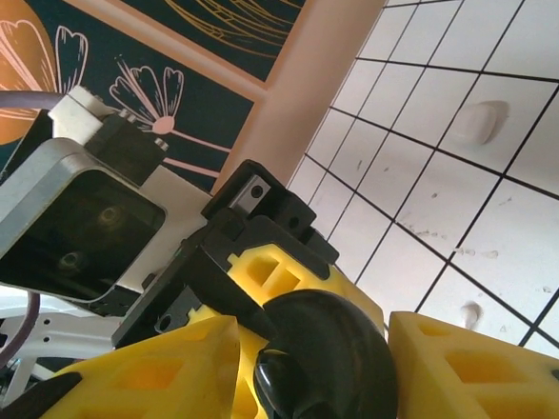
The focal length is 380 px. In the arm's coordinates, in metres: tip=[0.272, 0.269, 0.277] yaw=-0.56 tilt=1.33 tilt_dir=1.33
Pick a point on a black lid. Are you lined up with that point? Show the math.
Black lid: pixel (333, 343)
Going straight down, the gripper lands at: (312, 333)
Error right in the picture ≈ 0.012 m
Error up in the picture ≈ -0.006 m
Picture right, in the arm's axes = (cos(yaw), sin(yaw)) = (cos(-0.56), sin(-0.56)) = (0.847, -0.531)
Picture up, in the arm's axes = (-sin(yaw), cos(yaw)) = (0.531, 0.847)
Move = error right * picture right + error up * picture up = 0.012 * (0.847, -0.531) + (-0.006) * (0.531, 0.847) = (0.007, -0.011) m
New position = tip + move = (0.272, 0.269) + (0.007, -0.011) = (0.279, 0.258) m
Distance to move = sqrt(0.007^2 + (-0.011)^2) = 0.013 m
Lined up (within 0.02 m)? 0.013 < 0.02, so yes
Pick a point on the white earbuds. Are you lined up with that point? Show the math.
White earbuds: pixel (469, 313)
Going straight down, the gripper lands at: (312, 333)
Error right in the picture ≈ -0.100 m (measured parallel to the ground, though from here the point appears right of the landing spot)
Error up in the picture ≈ 0.104 m
Picture right, in the arm's axes = (cos(yaw), sin(yaw)) = (cos(-0.56), sin(-0.56)) = (0.847, -0.531)
Picture up, in the arm's axes = (-sin(yaw), cos(yaw)) = (0.531, 0.847)
Move = error right * picture right + error up * picture up = -0.100 * (0.847, -0.531) + 0.104 * (0.531, 0.847) = (-0.029, 0.141) m
New position = tip + move = (0.272, 0.269) + (-0.029, 0.141) = (0.243, 0.410) m
Distance to move = sqrt((-0.029)^2 + 0.141^2) = 0.144 m
Lined up (within 0.02 m)? 0.144 >= 0.02, so no
